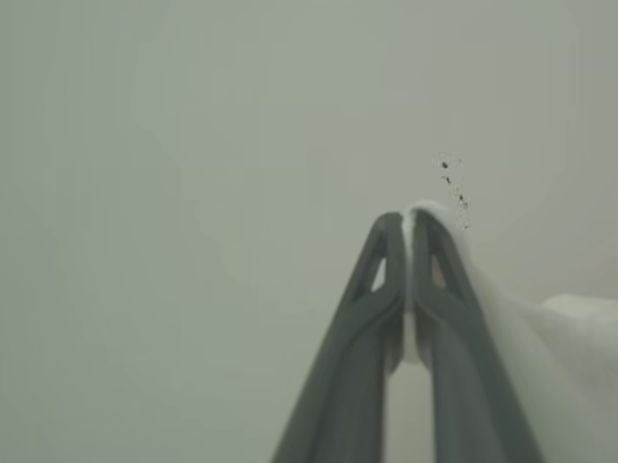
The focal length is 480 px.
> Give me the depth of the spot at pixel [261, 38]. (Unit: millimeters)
375 millimeters
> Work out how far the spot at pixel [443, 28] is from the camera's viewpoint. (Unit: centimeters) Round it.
36 centimeters
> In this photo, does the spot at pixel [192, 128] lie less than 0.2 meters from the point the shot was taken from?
no
